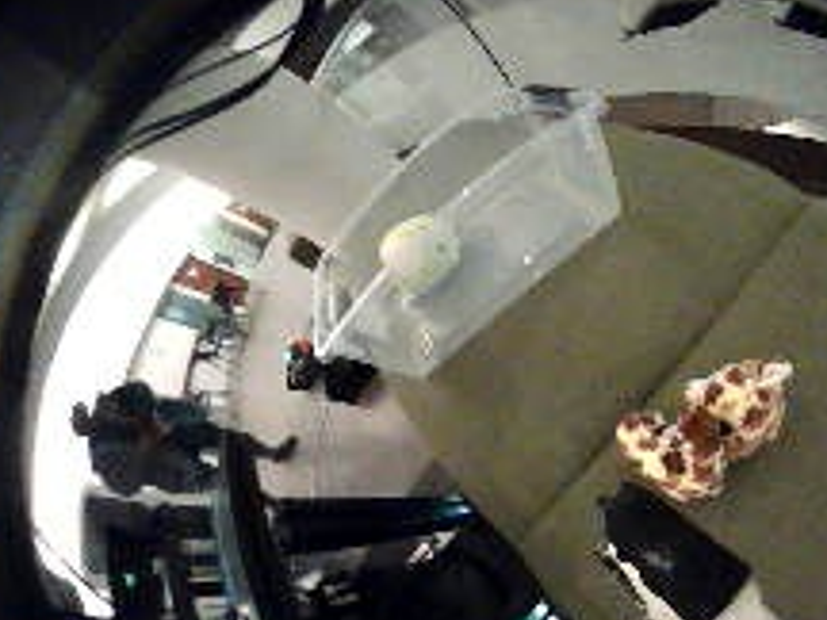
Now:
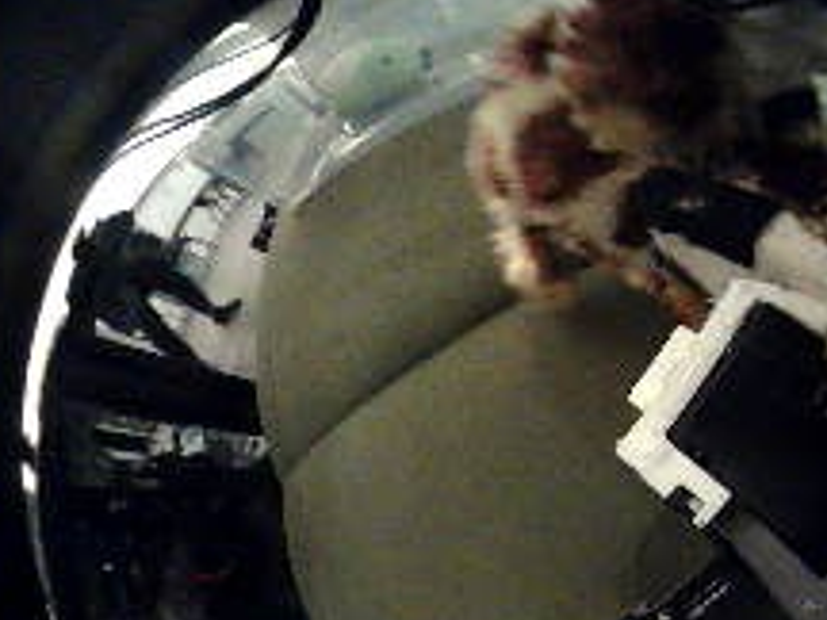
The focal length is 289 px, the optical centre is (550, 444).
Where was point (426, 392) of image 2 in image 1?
[614, 466]
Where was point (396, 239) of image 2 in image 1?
[557, 400]
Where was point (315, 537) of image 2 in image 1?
[567, 555]
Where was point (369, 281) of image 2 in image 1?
[553, 424]
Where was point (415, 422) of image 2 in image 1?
[615, 479]
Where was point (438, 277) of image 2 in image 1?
[595, 417]
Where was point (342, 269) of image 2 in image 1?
[526, 420]
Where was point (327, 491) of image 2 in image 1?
[571, 528]
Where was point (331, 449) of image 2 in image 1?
[566, 507]
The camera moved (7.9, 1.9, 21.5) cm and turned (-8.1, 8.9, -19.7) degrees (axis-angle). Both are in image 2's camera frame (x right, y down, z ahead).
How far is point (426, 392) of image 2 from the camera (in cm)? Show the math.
Match in image 1: (614, 466)
Lens distortion: small
Corrected for the turn = (614, 466) rotated by (8.1, -8.9, 19.7) degrees = (565, 438)
Disparity in x = 565 - 426 = 139 px
Pixels from centre = 565 - 550 = 15 px
Depth = (focal length × move right - pixels from centre × move ahead) / disparity = (289 × 7.9 - 15 × 21.5) / 139 = (2283.1 - 322.5) / 139 = 1960.6 / 139 = 14.1 cm
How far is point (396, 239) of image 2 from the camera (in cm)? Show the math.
Match in image 1: (557, 400)
Lens distortion: too large to triangulate
Depth ≈ 14.4 cm
